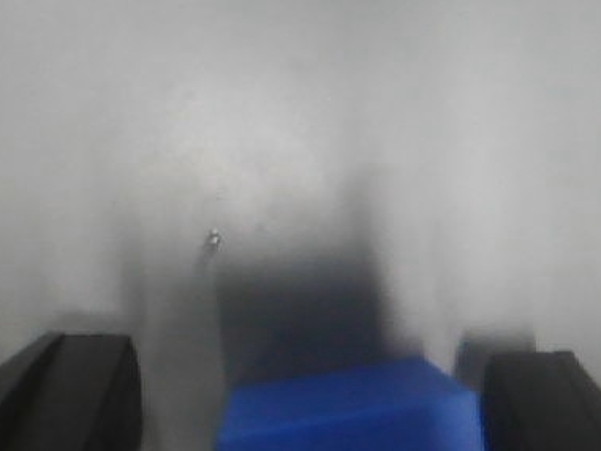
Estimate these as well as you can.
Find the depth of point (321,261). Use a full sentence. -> Looking through the camera, point (321,261) is about 0.141 m away.
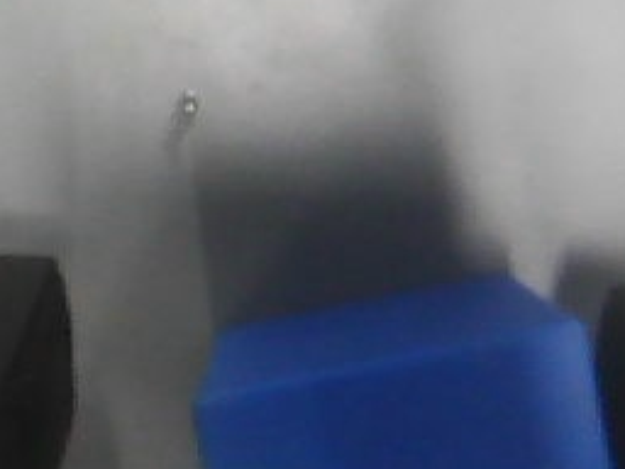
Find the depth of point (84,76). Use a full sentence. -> Looking through the camera, point (84,76) is about 0.139 m away.
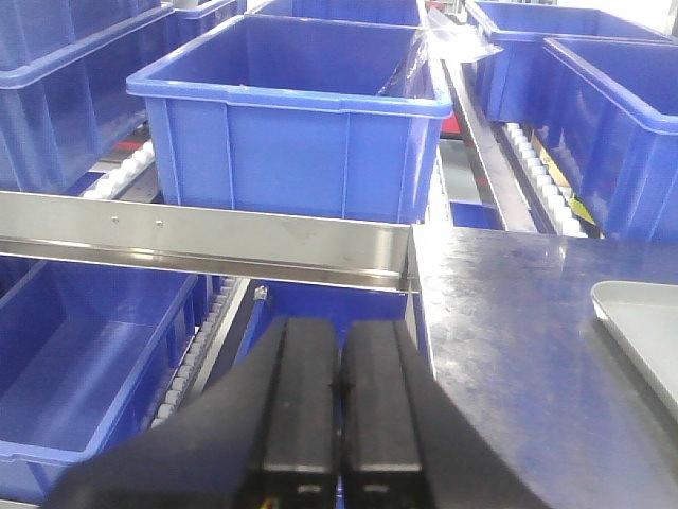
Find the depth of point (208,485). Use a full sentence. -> Looking through the camera, point (208,485) is about 0.060 m away.
